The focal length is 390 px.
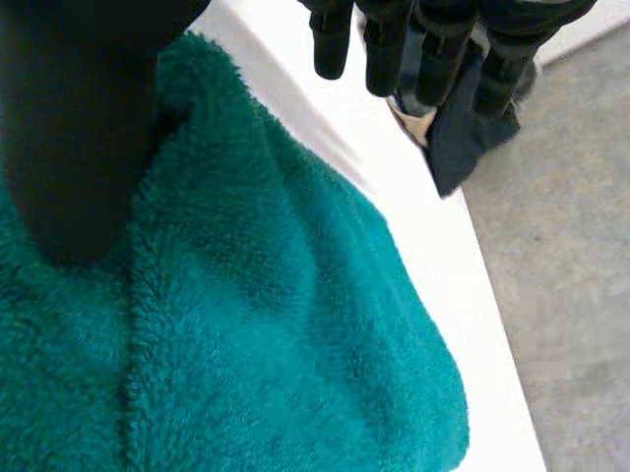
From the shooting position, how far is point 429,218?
0.502 meters

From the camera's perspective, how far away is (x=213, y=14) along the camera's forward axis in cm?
26.2

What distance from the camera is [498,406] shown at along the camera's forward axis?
46.2 centimetres

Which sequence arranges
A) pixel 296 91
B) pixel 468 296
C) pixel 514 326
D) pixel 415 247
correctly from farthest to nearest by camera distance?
1. pixel 514 326
2. pixel 468 296
3. pixel 415 247
4. pixel 296 91

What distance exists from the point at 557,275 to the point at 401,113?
0.394 m

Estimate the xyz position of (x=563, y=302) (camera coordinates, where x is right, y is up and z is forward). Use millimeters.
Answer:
(411, -114, 628)

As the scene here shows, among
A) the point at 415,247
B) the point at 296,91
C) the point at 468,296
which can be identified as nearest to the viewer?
the point at 296,91

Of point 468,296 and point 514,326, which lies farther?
point 514,326

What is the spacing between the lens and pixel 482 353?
48.7 cm

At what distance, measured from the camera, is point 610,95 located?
2.301 feet

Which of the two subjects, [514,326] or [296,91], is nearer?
[296,91]

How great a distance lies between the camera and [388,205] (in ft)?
1.301

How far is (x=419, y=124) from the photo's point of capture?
1.735 feet

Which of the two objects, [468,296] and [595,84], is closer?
[468,296]

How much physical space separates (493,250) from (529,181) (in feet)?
0.493

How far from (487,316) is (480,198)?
0.289 m

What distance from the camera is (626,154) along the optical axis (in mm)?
650

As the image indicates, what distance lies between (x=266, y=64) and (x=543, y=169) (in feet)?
2.102

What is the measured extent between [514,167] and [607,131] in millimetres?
158

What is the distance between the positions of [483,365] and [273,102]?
397 millimetres

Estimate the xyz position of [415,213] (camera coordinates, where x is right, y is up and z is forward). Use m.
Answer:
(0.124, 0.023, 0.461)

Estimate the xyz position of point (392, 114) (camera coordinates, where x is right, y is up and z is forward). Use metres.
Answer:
(0.111, 0.164, 0.535)

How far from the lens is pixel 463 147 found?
0.588 m
